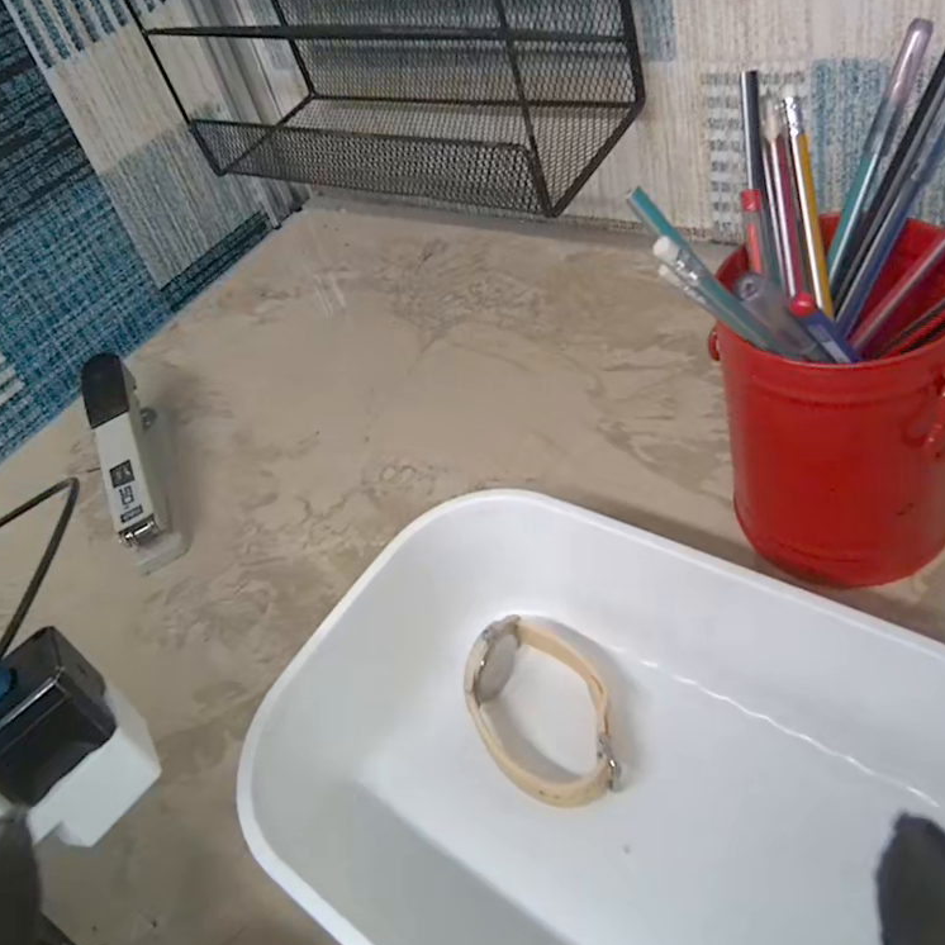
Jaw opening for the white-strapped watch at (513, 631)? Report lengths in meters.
0.055 meters.
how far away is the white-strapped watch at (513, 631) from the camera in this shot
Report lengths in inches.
15.2 inches.
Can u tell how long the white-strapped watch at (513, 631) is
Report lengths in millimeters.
81 millimeters.
